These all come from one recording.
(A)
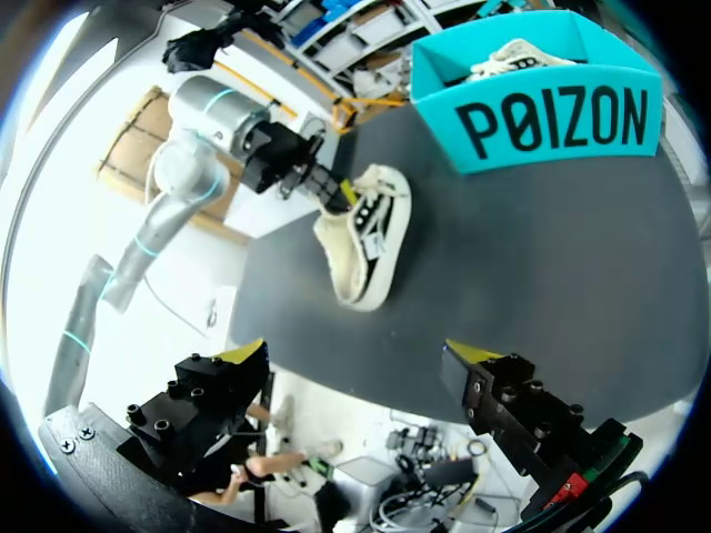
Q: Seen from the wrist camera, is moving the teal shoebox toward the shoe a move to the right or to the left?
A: Left
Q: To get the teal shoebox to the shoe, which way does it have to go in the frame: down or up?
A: Down
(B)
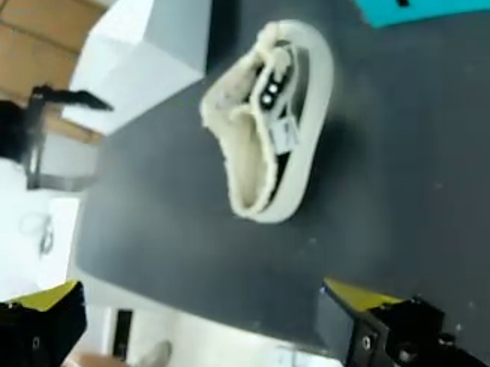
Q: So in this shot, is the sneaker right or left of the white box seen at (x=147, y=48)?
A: Right
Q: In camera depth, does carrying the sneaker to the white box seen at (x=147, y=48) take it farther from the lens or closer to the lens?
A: Farther
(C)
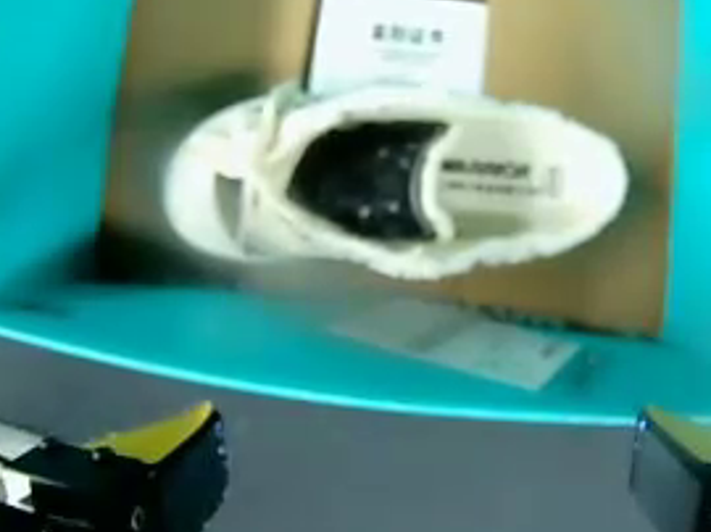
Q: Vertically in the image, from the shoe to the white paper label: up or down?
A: Up
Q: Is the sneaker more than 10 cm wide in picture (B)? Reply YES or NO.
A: YES
